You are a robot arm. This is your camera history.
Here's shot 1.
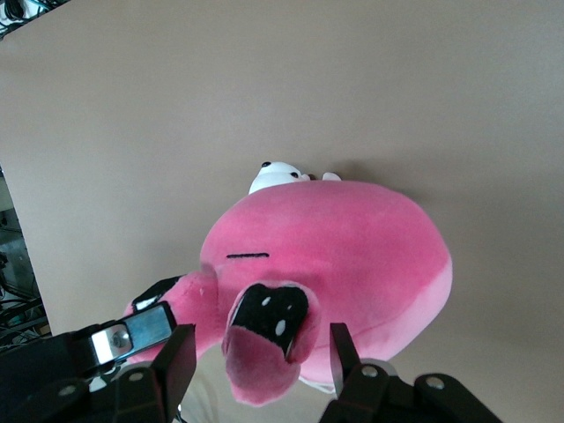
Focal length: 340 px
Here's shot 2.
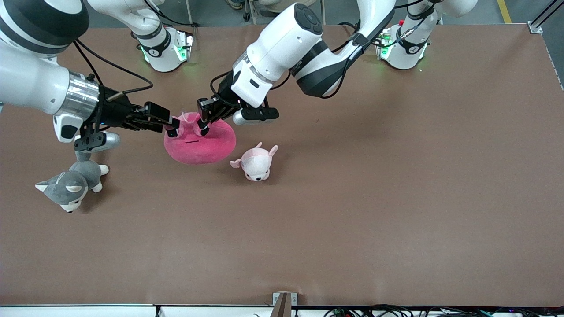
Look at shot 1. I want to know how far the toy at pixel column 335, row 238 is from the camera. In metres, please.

0.218

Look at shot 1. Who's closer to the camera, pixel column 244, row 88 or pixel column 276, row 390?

pixel column 276, row 390

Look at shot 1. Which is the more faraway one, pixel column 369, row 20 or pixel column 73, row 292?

pixel column 73, row 292

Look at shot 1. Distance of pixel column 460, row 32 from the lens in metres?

0.431

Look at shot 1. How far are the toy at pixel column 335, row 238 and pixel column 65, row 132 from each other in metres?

1.047

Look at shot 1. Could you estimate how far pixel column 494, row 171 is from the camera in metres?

0.450

